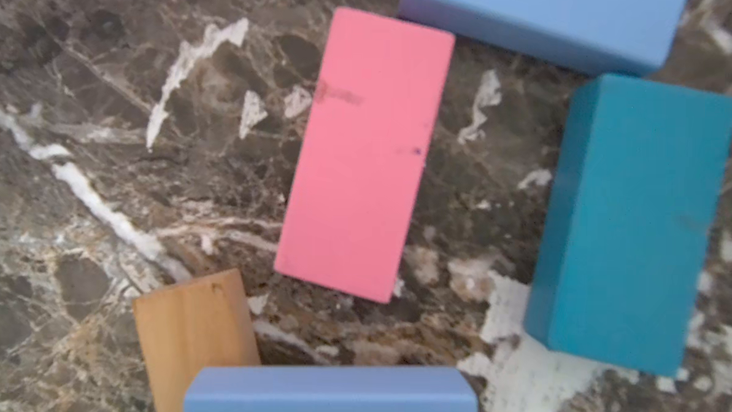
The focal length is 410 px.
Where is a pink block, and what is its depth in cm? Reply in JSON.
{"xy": [387, 59], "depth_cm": 9.5}
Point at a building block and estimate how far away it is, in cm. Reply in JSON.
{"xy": [645, 143], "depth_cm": 9.2}
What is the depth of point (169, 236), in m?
0.116
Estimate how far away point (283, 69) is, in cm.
11.3
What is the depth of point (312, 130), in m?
0.097
